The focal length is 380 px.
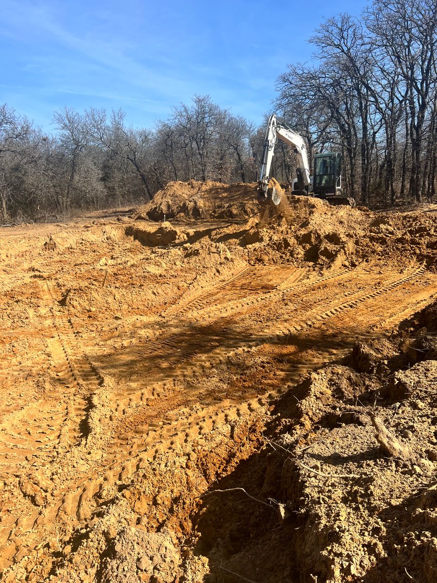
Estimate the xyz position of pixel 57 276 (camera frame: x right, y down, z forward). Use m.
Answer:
(-4.48, -0.43, 10.62)

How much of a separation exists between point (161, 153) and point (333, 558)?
37167 mm

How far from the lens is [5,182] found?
2464 cm

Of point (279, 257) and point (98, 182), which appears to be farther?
point (98, 182)

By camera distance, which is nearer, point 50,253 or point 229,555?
point 229,555

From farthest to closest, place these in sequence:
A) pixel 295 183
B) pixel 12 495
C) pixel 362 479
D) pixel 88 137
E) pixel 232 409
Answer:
pixel 88 137, pixel 295 183, pixel 232 409, pixel 12 495, pixel 362 479

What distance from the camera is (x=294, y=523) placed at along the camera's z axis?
2660 mm

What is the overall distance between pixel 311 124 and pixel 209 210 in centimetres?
1047

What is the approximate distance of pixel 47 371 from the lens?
20.1ft

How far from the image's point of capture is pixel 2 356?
22.1 feet

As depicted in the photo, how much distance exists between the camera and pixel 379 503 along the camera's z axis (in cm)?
237

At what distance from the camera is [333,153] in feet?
58.3

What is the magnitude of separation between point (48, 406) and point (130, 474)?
2236 mm

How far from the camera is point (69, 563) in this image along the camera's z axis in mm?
2787

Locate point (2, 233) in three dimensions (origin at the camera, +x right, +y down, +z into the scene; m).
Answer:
(-11.22, -3.02, 19.83)

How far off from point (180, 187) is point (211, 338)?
1857 cm

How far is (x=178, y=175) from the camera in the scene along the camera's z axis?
35.0 metres

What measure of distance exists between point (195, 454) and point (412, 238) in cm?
996

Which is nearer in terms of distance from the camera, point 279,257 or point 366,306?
point 366,306

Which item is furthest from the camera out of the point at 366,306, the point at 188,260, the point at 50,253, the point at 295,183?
the point at 295,183

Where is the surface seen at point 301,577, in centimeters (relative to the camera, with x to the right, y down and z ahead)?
(49, 170, 227)

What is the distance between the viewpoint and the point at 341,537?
2207 millimetres

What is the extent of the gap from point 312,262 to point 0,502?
9.24 m
